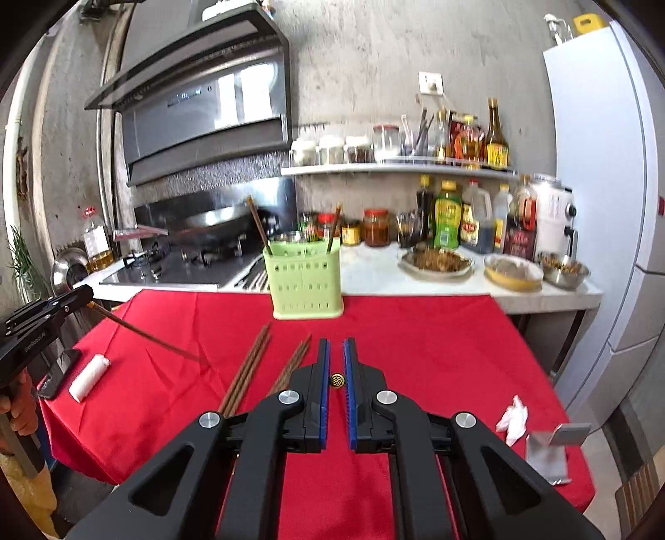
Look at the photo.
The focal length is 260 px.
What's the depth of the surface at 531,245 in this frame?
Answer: It's about 633 mm away.
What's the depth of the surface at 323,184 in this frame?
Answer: It's about 898 mm away.
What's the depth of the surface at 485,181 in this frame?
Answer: It's about 755 mm away.
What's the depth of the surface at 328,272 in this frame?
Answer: It's about 461 mm away.
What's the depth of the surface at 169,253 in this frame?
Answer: It's about 963 mm away.
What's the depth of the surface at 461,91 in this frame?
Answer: It's about 653 mm away.
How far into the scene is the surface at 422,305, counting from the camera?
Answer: I'd say 515 mm.
